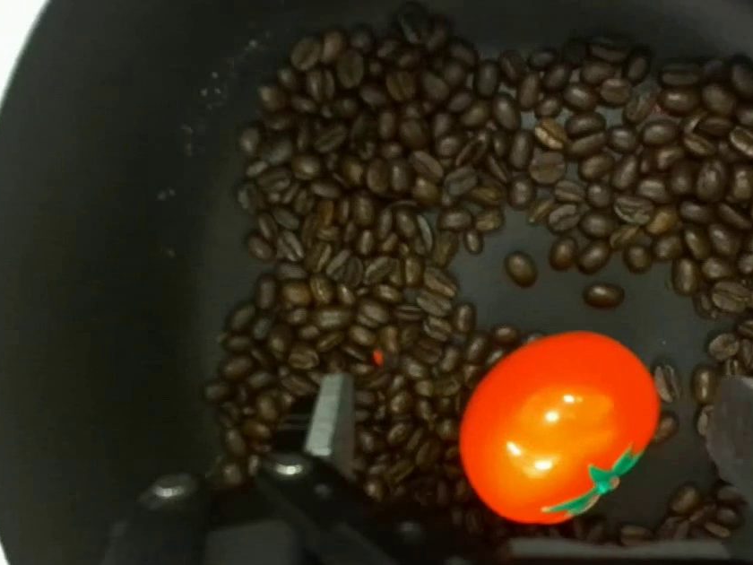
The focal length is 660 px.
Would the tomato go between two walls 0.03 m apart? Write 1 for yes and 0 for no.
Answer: 0
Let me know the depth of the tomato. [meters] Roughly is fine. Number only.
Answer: 0.17
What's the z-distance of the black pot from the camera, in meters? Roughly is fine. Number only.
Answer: 0.17
